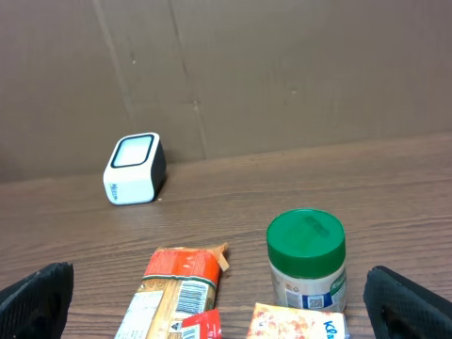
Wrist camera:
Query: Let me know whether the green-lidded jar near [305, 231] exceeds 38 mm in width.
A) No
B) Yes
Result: B) Yes
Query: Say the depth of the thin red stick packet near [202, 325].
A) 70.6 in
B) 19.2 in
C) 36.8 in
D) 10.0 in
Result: D) 10.0 in
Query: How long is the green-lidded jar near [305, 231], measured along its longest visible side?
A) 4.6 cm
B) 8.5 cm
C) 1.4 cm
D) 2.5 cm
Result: B) 8.5 cm
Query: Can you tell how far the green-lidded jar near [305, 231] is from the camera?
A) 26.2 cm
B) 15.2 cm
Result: A) 26.2 cm
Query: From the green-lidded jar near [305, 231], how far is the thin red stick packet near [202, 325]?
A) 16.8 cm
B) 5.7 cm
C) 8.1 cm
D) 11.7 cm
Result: D) 11.7 cm
